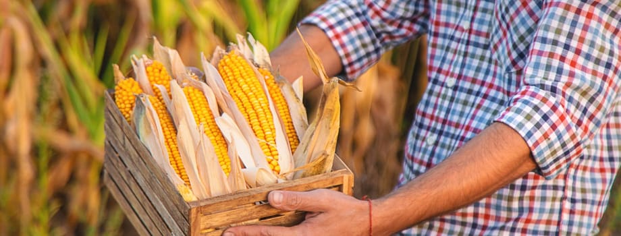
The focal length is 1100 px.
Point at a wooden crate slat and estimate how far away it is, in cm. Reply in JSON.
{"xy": [264, 190], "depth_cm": 135.6}
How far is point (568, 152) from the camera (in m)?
1.481
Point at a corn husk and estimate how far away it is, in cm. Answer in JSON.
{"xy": [320, 126], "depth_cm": 143.1}
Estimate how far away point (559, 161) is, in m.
1.480
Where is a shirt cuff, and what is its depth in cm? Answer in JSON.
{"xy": [544, 129], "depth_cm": 145.8}
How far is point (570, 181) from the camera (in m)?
1.612
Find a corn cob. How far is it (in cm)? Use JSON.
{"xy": [250, 102], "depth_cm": 150.2}
